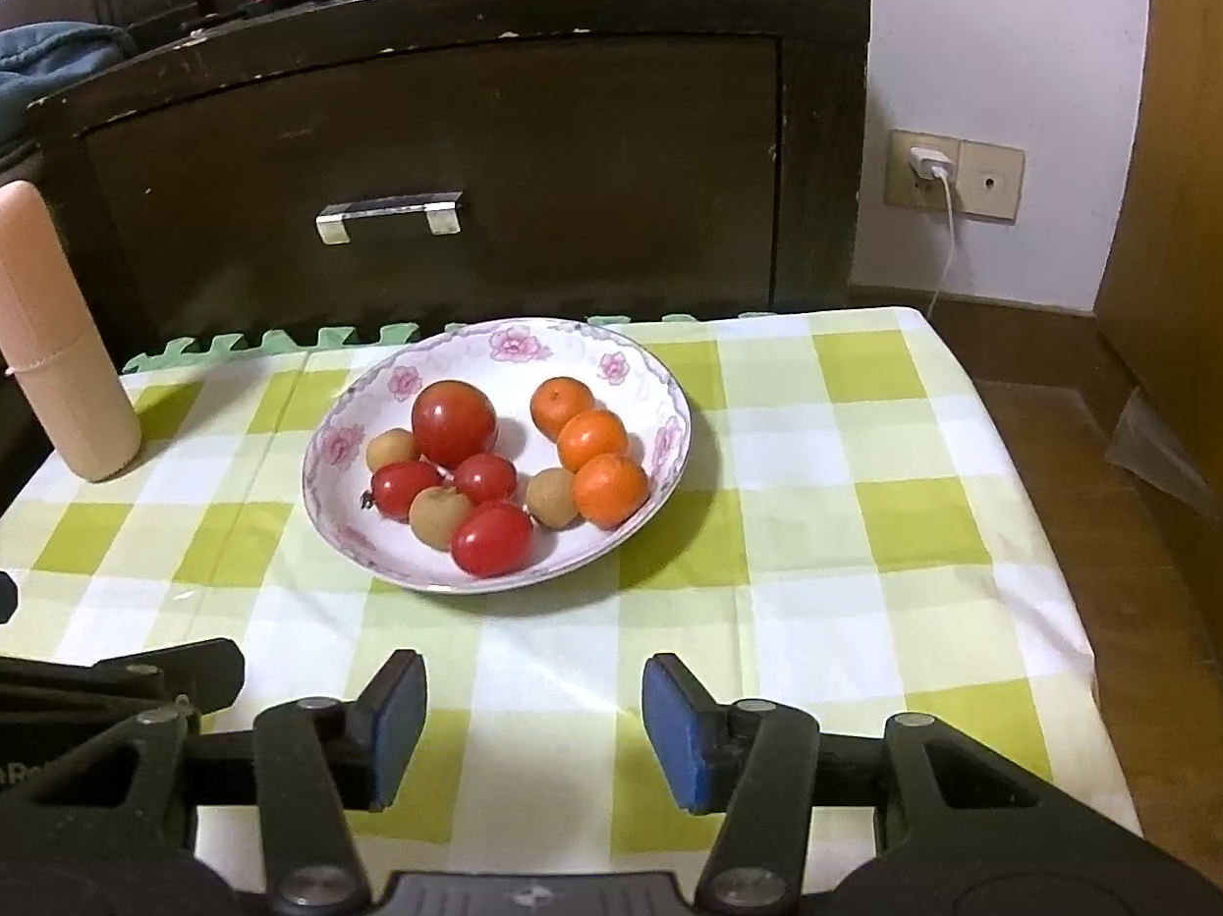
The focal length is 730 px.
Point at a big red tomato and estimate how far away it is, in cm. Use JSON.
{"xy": [453, 422], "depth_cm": 34.2}
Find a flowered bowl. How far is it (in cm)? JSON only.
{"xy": [663, 446], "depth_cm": 33.3}
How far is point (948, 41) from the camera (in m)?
0.579
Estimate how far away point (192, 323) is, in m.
0.507
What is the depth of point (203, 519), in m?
0.376
